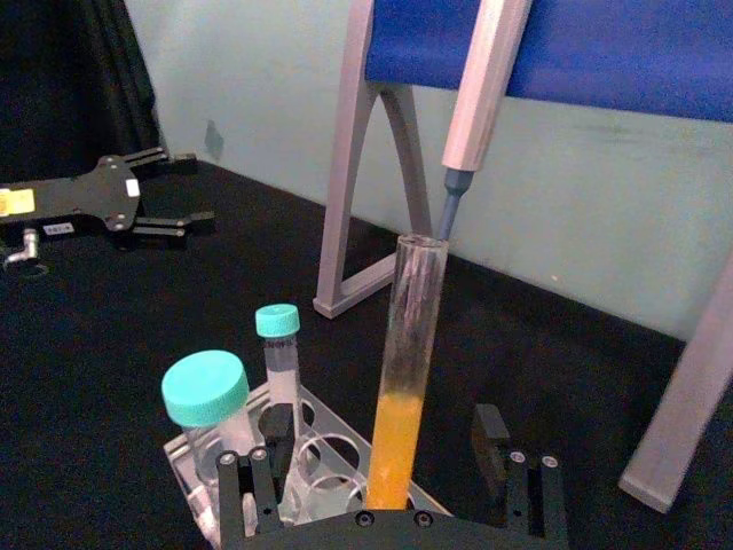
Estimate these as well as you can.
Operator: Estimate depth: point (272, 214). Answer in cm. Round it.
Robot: about 62 cm
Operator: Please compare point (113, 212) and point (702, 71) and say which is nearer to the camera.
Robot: point (702, 71)
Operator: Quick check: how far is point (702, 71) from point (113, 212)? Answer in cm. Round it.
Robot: about 37 cm
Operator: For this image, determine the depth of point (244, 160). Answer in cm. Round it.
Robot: about 76 cm
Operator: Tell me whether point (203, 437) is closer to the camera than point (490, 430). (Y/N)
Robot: N
